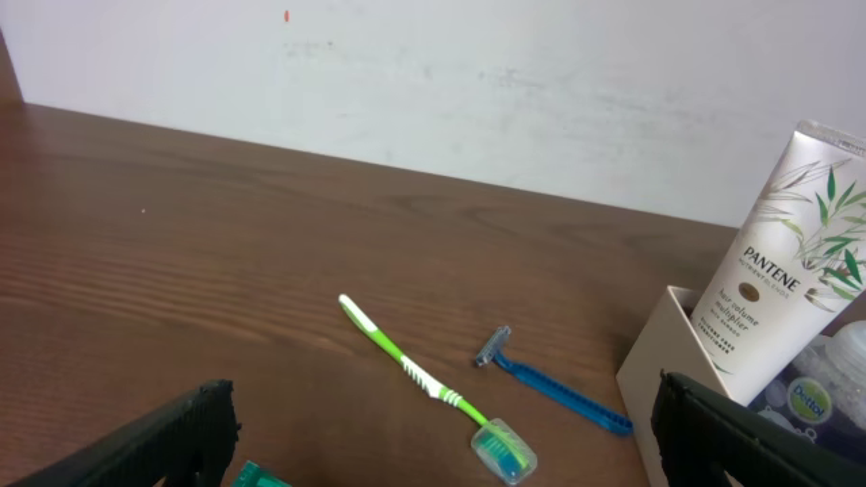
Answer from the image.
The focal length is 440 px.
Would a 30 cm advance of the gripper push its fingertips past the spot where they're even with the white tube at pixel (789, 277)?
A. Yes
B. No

A

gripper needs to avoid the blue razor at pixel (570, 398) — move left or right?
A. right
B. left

B

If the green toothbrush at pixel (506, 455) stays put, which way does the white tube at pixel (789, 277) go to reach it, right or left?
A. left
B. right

A

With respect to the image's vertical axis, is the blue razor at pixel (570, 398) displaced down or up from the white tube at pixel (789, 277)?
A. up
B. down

B

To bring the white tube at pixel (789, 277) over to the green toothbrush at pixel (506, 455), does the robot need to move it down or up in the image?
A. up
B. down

B

